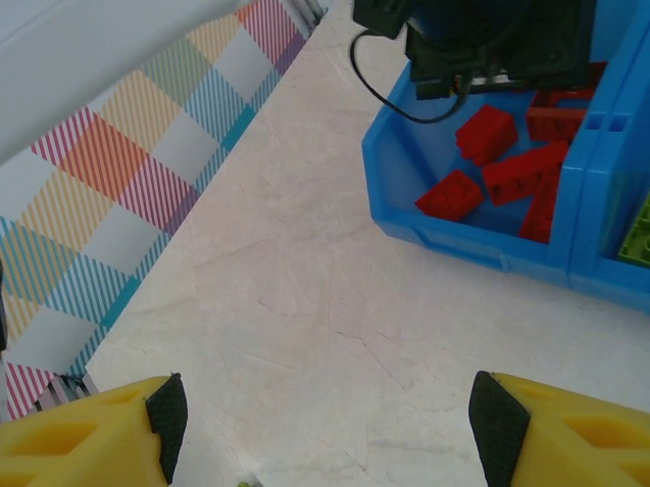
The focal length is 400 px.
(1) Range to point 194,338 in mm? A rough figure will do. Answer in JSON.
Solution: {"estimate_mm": 470}
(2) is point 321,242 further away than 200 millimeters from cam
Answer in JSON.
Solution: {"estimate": true}
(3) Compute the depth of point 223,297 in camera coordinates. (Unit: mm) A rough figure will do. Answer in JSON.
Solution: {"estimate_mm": 476}
